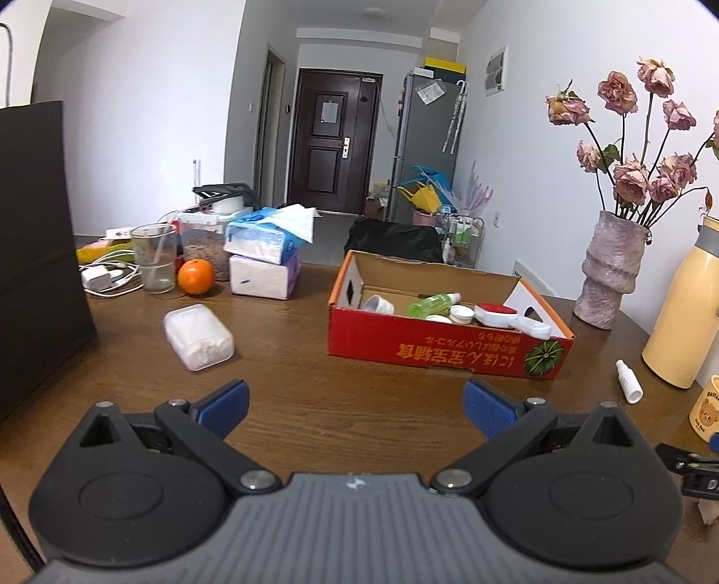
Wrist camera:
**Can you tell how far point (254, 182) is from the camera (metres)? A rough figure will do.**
Around 3.47 m.

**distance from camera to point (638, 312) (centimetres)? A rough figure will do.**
About 71 cm.

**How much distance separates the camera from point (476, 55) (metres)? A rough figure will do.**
Depth: 2.26 m.

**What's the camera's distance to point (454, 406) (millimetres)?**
The camera is 359 mm from point (454, 406).

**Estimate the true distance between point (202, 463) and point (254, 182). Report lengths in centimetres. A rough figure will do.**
About 382 cm apart.

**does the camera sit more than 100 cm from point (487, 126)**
Yes

